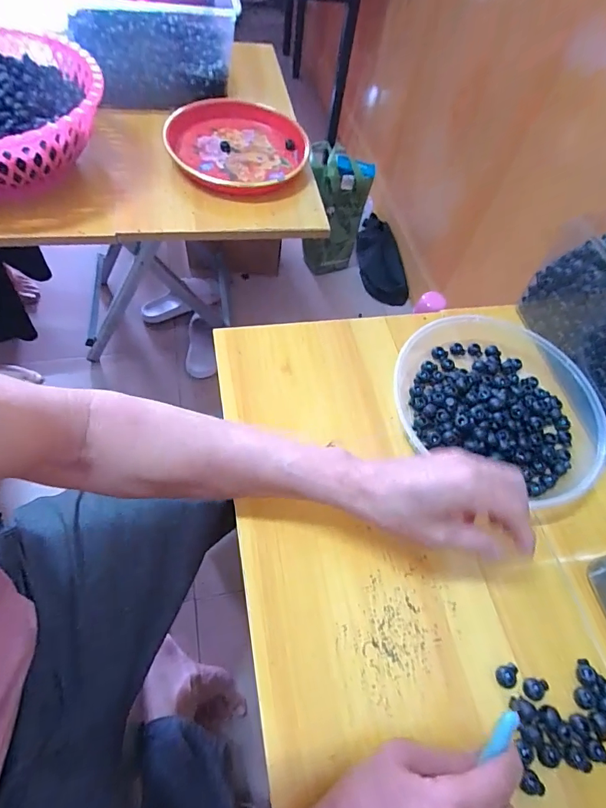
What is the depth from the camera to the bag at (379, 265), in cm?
137.9
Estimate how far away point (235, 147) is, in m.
0.649
